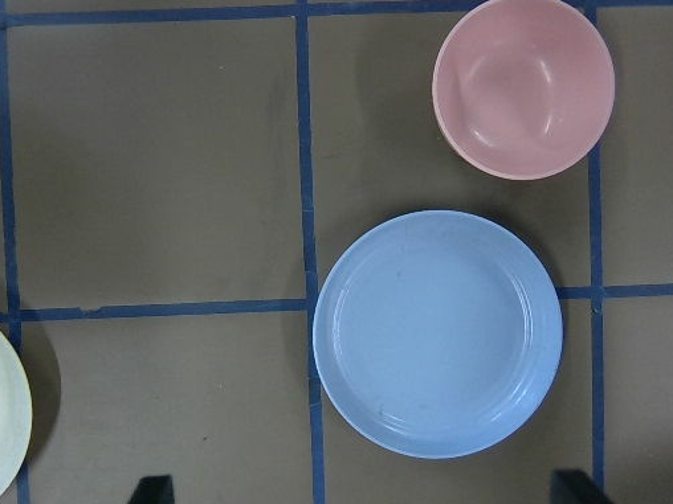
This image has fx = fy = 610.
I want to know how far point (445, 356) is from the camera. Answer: I'd estimate 516 mm.
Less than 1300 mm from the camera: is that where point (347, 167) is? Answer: Yes.
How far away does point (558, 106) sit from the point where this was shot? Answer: Roughly 502 mm from the viewpoint.
